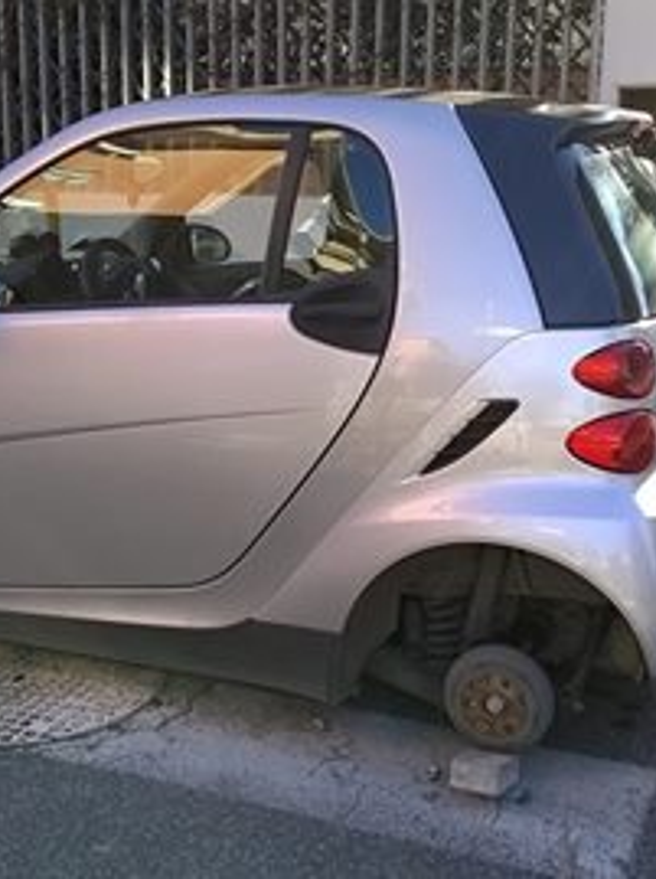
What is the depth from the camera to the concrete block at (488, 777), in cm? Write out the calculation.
Edges: (448, 769), (520, 779)
Physical size across the line of sight: about 17.4 cm
Size in the image = sqrt((520 - 448)^2 + (779 - 769)^2) = 73 px
Focal length: about 1430 px
Depth = focal length * physical size / size in the image = 1430 * 17.4 / 73 = 340.8 cm
